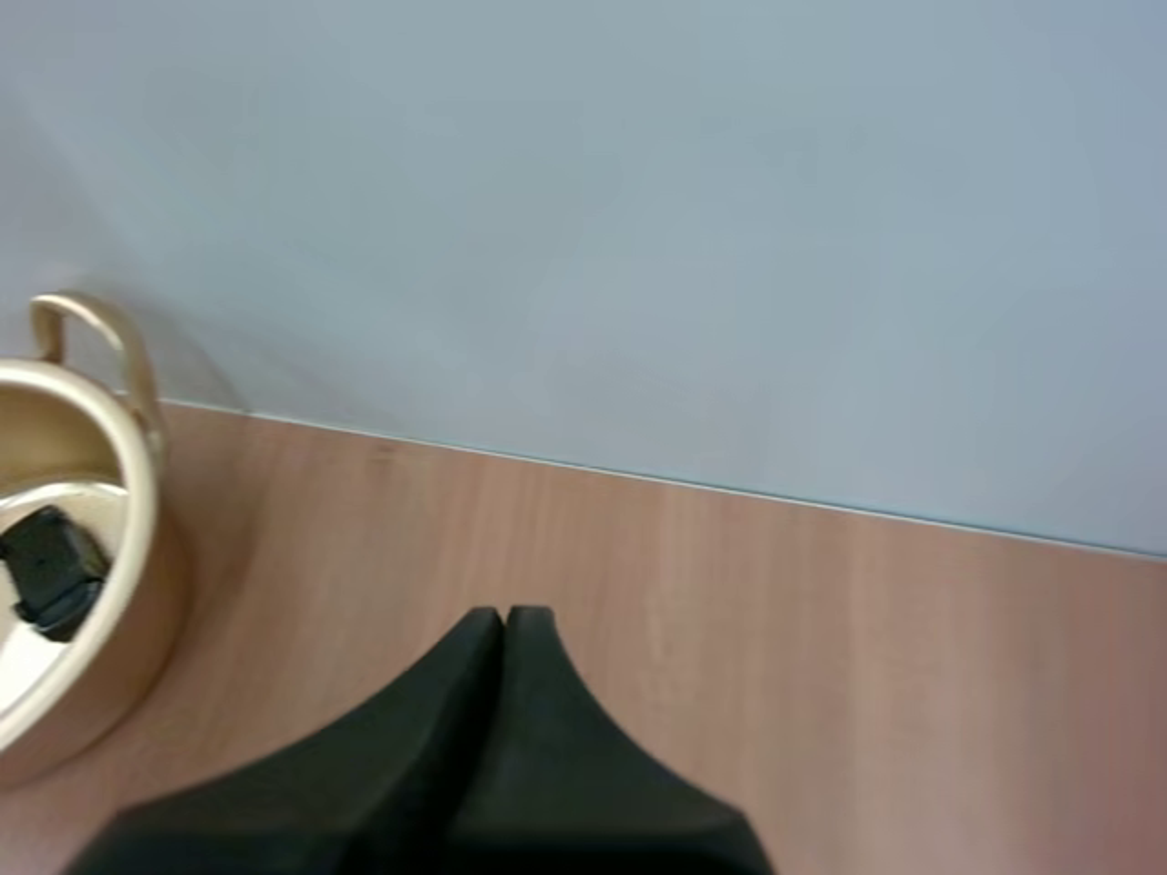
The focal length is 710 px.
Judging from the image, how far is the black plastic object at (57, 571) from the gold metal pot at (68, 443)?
0.054 m

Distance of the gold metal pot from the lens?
0.295 m

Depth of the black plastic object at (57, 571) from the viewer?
0.281 m

